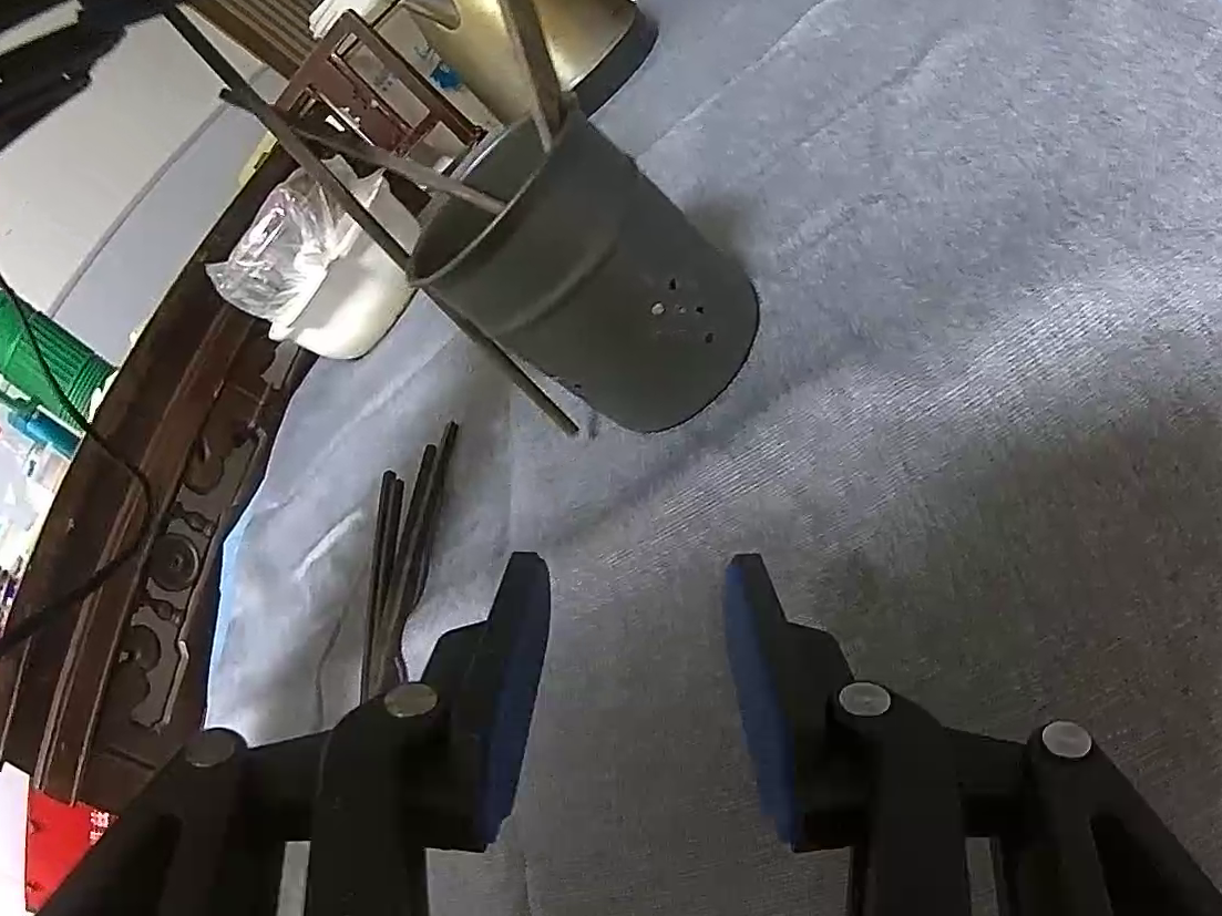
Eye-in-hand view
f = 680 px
To put the grey utensil holder at (589, 277) where the grey cloth at (1112, 412) is, should it go right or left in the photo? -> Right.
Would getting the grey cloth at (1112, 412) to the grey utensil holder at (589, 277) involve moving it closer to the camera or farther from the camera? -> Farther.
Does the grey utensil holder at (589, 277) measure over 3 centimeters across? (Y/N) -> Y.
